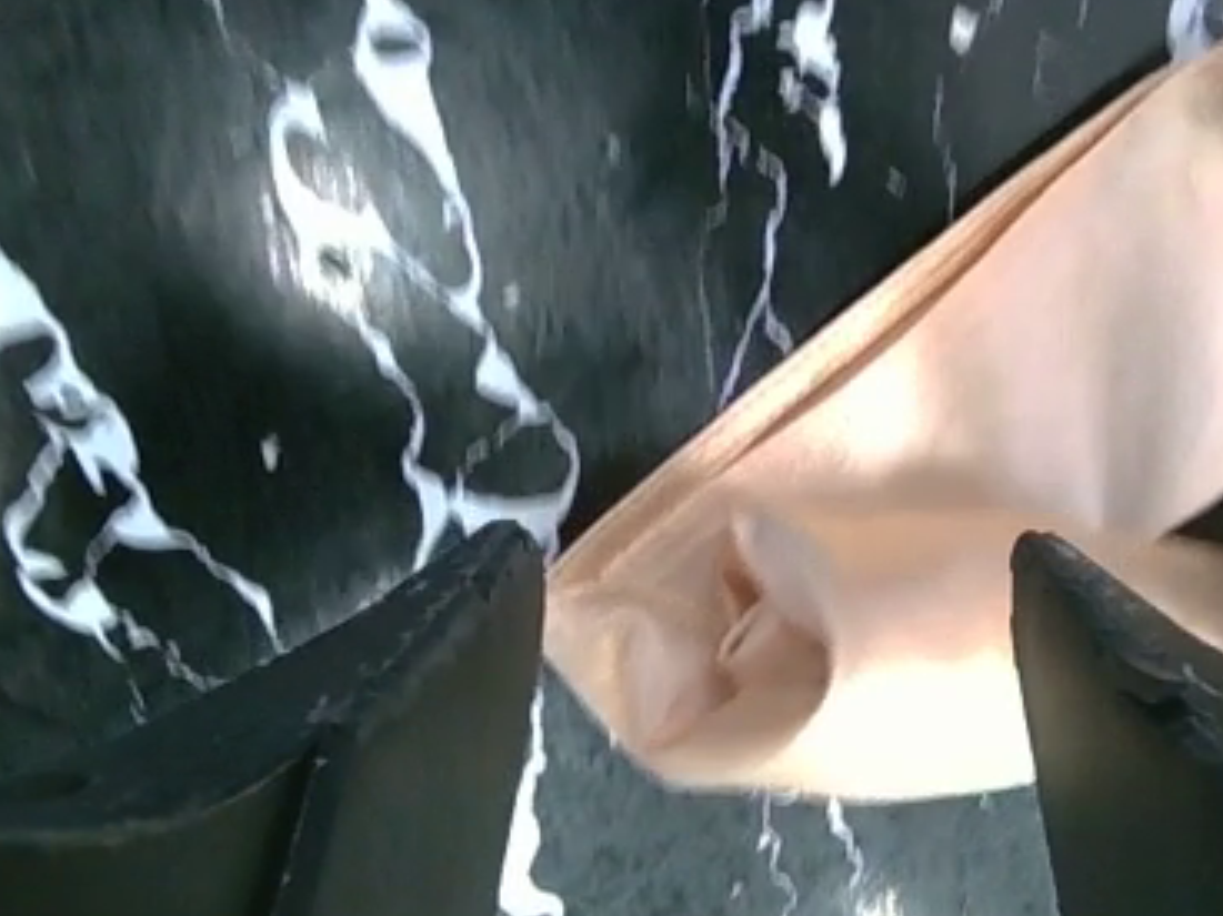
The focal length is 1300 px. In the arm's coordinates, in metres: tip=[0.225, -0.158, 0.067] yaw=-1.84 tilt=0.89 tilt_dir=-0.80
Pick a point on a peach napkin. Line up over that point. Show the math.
Peach napkin: at (784, 614)
Spot straight below the gripper: (584, 474)
Error right in the picture ≈ 0.021 m
Error up in the picture ≈ -0.019 m
Picture right, in the arm's axes = (cos(yaw), sin(yaw)) = (cos(-1.84), sin(-1.84)) = (-0.266, -0.964)
Picture up, in the arm's axes = (-sin(yaw), cos(yaw)) = (0.964, -0.266)
Move = error right × picture right + error up × picture up = 0.021 × (-0.266, -0.964) + (-0.019) × (0.964, -0.266) = (-0.024, -0.015) m
Goal = tip + move = (0.225, -0.158) + (-0.024, -0.015) = (0.201, -0.173) m
Length of the move = √((-0.024)² + (-0.015)²) = 0.028 m
Already lined up (within 0.02 m)? 0.028 ≥ 0.02, so no
